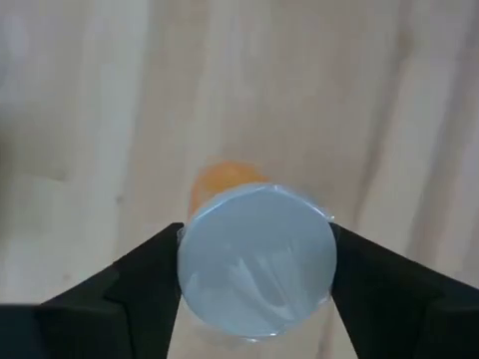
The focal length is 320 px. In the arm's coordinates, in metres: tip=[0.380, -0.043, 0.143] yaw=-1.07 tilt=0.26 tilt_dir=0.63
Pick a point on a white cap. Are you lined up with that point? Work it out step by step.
White cap: pixel (256, 249)
Going straight down, the gripper lands at: (255, 238)
Error right in the image ≈ 0.000 m
Error up in the image ≈ 0.001 m
Image right, in the arm's axes = (cos(yaw), sin(yaw)) = (cos(-1.07), sin(-1.07)) = (0.480, -0.877)
Image up, in the arm's axes = (-sin(yaw), cos(yaw)) = (0.877, 0.480)
Move = error right × image right + error up × image up = 0.000 × (0.480, -0.877) + 0.001 × (0.877, 0.480) = (0.001, 0.000) m
New position = tip + move = (0.380, -0.043) + (0.001, 0.000) = (0.381, -0.043) m
Distance to move = √(0.001² + 0.000²) = 0.001 m
Lined up (within 0.02 m)? 0.001 < 0.02, so yes
